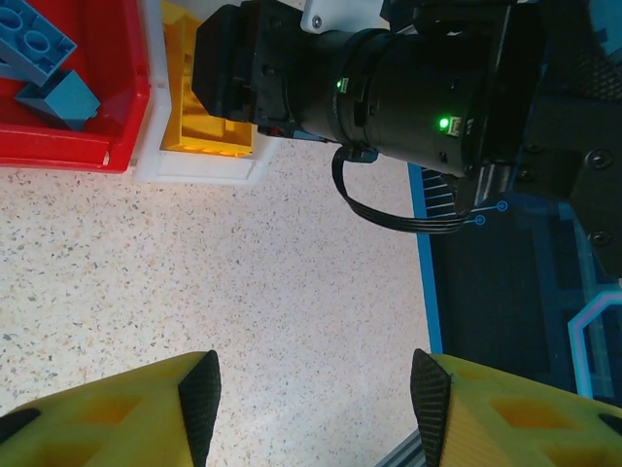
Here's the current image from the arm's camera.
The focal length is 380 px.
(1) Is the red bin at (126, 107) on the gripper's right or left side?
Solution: Left!
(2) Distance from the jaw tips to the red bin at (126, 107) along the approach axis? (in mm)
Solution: 192 mm or so.
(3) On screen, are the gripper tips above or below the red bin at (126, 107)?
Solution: In the 2D image, the gripper tips are below the red bin at (126, 107).
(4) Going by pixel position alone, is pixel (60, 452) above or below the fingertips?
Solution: Pixel (60, 452) appears below the fingertips in the image.
